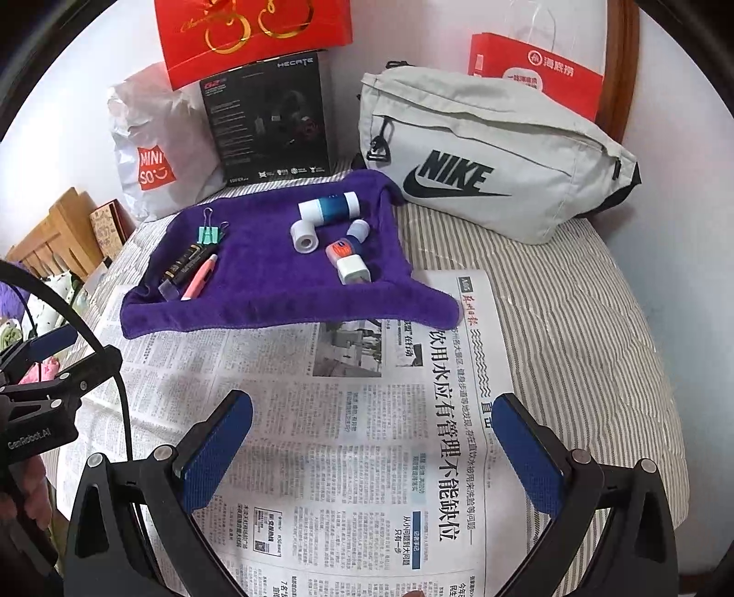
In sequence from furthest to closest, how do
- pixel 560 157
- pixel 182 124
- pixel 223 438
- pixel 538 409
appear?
pixel 182 124, pixel 560 157, pixel 538 409, pixel 223 438

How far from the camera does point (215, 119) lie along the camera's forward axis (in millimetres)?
346

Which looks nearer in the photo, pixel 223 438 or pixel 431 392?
pixel 223 438

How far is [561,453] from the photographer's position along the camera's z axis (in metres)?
0.06

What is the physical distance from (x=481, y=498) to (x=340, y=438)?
12.1 centimetres

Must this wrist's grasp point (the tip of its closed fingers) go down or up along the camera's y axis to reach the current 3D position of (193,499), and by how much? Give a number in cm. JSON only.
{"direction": "down", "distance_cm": 1.7}

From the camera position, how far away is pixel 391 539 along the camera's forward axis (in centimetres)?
15.5

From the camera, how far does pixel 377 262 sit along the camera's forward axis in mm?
310

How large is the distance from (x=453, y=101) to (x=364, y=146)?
5.78 inches

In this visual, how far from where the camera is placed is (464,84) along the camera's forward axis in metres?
0.27

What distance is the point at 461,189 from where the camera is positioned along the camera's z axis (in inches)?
12.76

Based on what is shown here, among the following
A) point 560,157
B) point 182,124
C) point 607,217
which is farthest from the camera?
point 607,217

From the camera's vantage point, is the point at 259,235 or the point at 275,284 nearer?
the point at 275,284

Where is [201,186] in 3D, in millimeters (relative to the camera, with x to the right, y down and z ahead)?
(-327, -239, 427)

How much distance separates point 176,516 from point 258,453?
172mm

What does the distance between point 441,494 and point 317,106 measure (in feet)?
1.67

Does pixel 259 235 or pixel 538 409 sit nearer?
pixel 538 409

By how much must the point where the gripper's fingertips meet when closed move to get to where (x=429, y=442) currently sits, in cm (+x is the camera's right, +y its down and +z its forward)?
(4.2, 6.3, 6.8)

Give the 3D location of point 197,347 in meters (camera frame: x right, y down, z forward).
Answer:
(-0.187, 0.038, 0.259)

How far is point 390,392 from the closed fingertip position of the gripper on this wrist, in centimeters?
10.3

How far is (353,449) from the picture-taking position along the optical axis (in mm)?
196

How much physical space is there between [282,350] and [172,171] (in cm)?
39.0

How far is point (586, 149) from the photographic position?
0.722 feet

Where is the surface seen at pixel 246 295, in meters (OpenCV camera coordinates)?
(-0.120, -0.016, 0.248)

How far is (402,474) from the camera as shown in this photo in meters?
0.18

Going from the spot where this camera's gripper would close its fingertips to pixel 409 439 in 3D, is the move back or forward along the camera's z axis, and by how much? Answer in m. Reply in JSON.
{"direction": "forward", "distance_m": 0.071}

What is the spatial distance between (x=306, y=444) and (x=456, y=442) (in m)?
0.12
